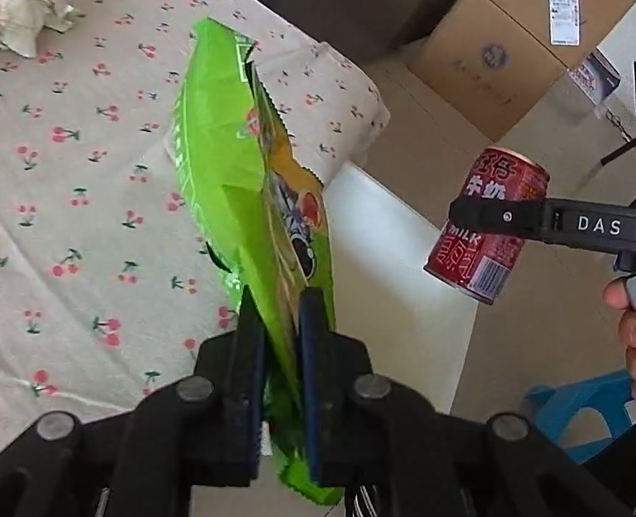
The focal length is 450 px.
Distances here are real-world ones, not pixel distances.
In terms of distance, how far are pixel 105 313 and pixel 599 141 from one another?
2.107m

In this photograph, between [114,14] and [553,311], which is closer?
[114,14]

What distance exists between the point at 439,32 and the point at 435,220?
509 millimetres

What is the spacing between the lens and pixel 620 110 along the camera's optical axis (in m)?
2.072

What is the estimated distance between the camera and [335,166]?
1.069ft

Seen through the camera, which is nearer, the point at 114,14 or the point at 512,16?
the point at 114,14

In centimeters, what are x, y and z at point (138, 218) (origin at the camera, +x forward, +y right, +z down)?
(23.7, -10.0, -2.1)

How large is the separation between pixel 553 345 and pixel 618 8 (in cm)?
78.2

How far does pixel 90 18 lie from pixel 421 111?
0.883 m

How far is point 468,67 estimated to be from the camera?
1.026 meters

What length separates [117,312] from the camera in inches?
8.24

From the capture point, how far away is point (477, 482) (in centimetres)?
7.0

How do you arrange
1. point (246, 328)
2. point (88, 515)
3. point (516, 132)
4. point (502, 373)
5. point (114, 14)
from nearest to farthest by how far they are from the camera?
point (88, 515) → point (246, 328) → point (114, 14) → point (502, 373) → point (516, 132)

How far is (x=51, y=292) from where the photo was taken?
0.643 feet

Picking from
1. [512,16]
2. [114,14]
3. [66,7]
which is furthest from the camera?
[512,16]

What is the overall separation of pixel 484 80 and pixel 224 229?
1118 millimetres

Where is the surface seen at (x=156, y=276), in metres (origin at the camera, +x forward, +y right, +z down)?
(0.227, -0.084, 0.011)

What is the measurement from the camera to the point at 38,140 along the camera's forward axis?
0.225 metres

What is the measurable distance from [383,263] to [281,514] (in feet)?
1.000

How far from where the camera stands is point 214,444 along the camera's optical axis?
72 millimetres

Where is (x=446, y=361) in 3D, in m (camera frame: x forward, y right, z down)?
(0.371, 0.111, 0.090)

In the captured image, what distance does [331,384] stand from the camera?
0.084m

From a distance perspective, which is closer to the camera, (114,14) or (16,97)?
(16,97)
